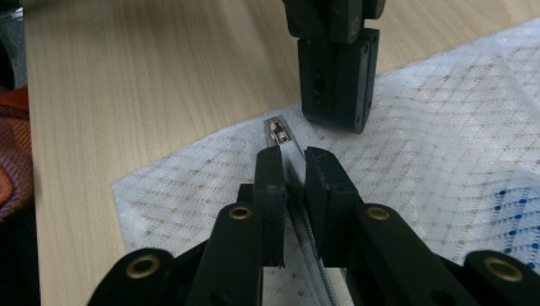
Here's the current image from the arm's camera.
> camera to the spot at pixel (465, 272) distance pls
5.5 centimetres.
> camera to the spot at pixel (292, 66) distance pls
13.3 centimetres.
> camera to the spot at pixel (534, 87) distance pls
12.5 centimetres.
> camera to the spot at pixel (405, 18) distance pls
14.2 centimetres.
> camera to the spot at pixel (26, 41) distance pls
14.5 centimetres.
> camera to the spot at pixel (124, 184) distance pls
11.7 centimetres.
